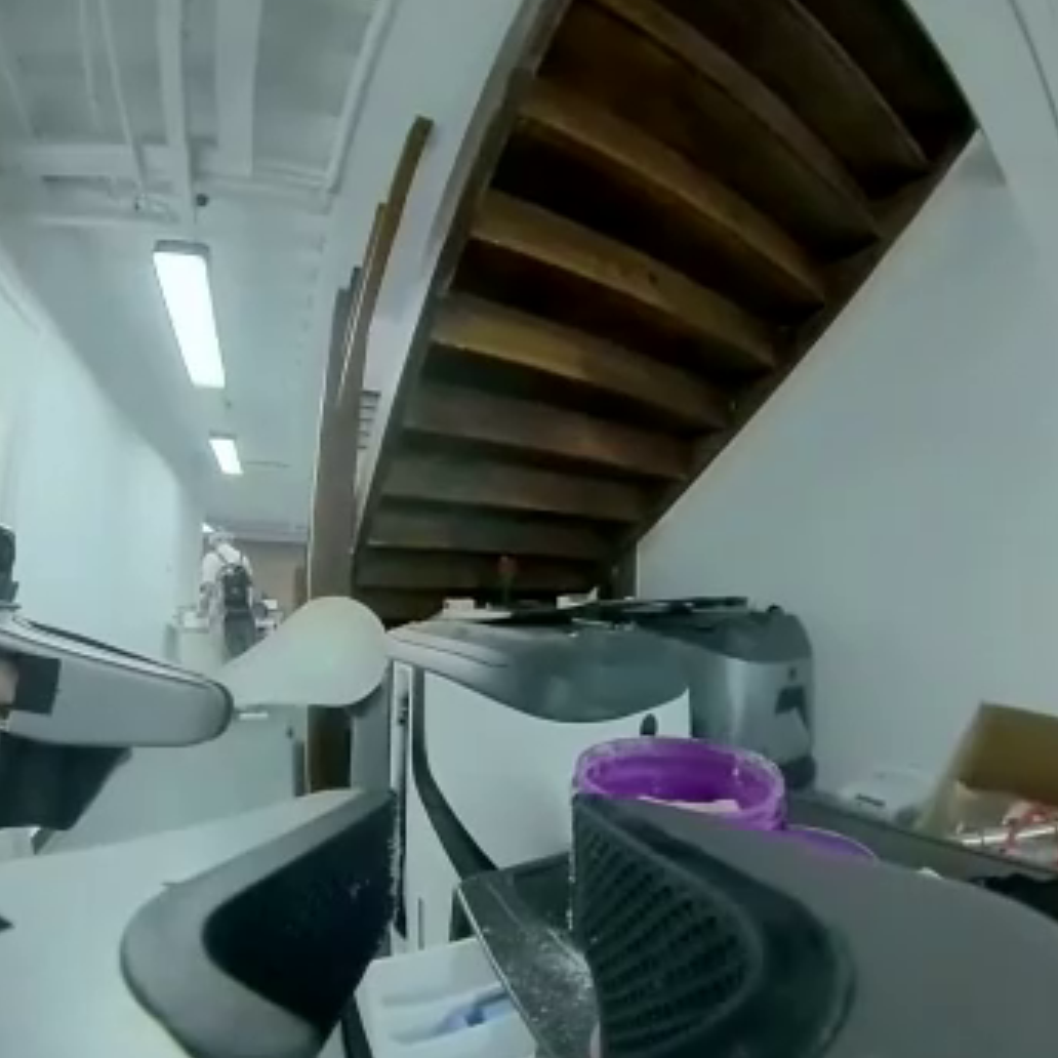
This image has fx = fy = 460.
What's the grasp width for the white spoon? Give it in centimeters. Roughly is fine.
6 cm
